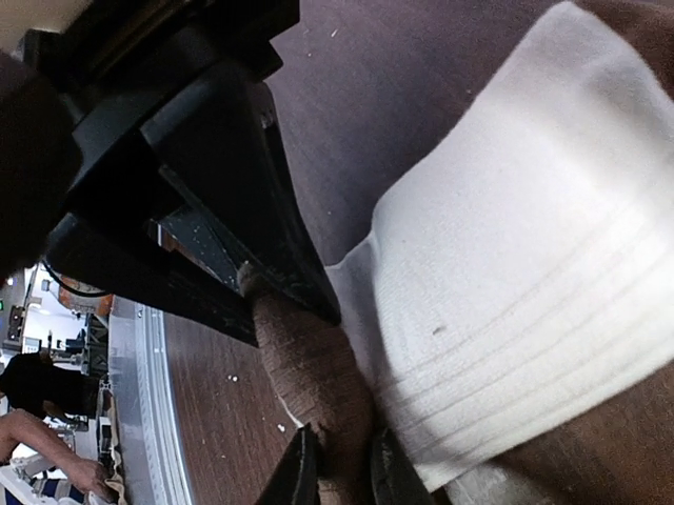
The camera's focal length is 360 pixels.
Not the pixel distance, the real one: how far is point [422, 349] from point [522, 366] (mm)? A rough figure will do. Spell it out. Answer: twenty-nine millimetres
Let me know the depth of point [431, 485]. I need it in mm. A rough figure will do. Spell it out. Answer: eighty millimetres
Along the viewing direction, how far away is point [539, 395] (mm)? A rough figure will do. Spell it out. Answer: sixty-seven millimetres
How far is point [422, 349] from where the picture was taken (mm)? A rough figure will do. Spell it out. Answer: ninety-two millimetres
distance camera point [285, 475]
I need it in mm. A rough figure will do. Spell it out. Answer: sixty-seven millimetres
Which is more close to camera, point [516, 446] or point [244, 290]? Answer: point [516, 446]
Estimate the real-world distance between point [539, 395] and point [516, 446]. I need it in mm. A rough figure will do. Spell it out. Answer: fourteen millimetres
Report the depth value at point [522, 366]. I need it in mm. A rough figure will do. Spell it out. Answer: seventy-one millimetres
